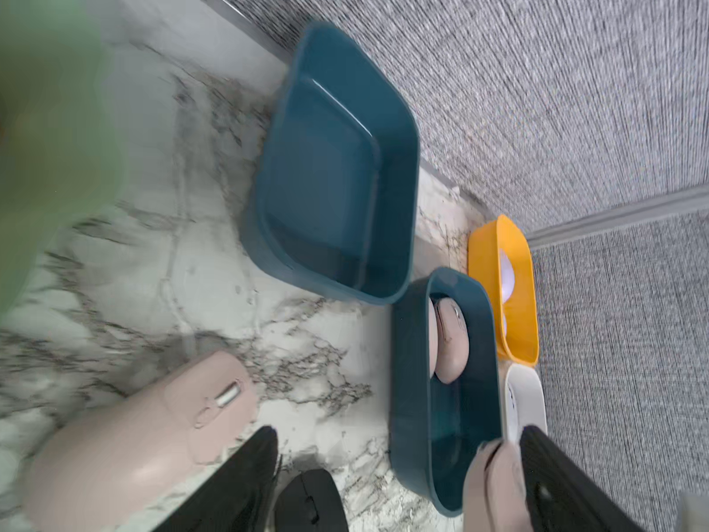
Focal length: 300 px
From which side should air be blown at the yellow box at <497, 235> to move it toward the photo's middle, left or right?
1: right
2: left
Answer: 1: right
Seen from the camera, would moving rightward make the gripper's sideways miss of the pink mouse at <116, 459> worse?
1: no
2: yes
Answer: 2: yes
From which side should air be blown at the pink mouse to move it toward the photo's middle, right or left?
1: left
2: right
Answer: 1: left
